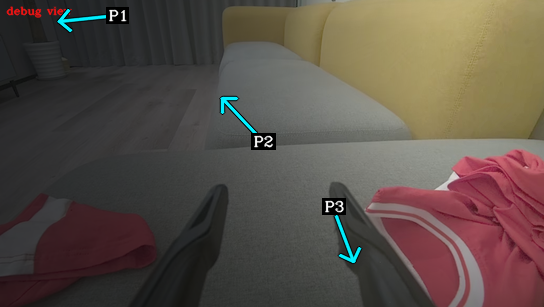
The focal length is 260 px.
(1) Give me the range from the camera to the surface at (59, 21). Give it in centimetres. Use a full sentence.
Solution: The depth of the surface at (59, 21) is 319.4 centimetres.
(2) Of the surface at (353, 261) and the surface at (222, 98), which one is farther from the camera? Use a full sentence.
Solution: In terms of distance to the camera, between the surface at (222, 98) and the surface at (353, 261) the larger belongs to the surface at (222, 98).
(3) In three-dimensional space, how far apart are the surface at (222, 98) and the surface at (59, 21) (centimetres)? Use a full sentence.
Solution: The distance separating the surface at (222, 98) and the surface at (59, 21) is roughly 368.5 centimetres.
